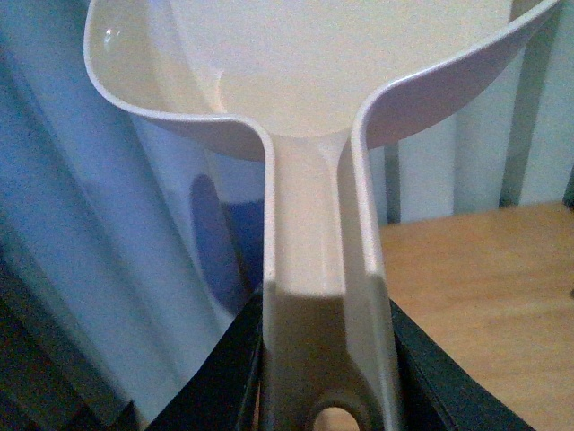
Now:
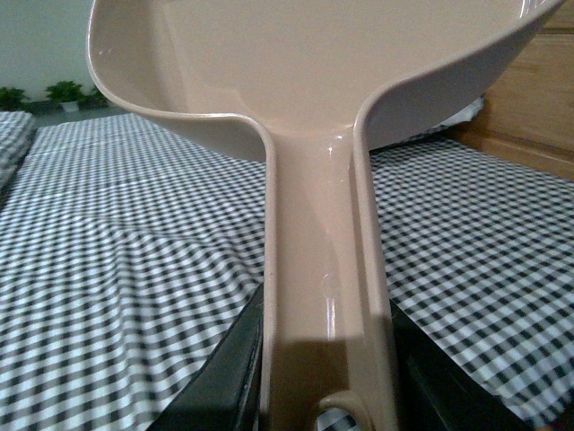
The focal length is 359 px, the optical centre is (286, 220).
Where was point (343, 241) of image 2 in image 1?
moved
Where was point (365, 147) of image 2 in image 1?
moved
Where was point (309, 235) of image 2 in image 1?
moved
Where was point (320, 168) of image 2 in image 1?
moved
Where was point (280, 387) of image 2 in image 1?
on the gripper
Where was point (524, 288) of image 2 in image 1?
out of view
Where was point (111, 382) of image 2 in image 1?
on the gripper
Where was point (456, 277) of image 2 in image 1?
out of view
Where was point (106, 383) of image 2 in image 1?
on the gripper
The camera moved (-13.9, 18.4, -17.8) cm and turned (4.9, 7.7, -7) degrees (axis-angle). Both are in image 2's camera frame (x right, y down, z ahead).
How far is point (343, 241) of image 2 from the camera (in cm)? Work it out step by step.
Match in image 1: it moved, so can't triangulate
Estimated depth ≈ 9.4 cm
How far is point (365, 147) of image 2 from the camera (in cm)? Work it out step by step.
Match in image 1: it moved, so can't triangulate
Estimated depth ≈ 9.1 cm
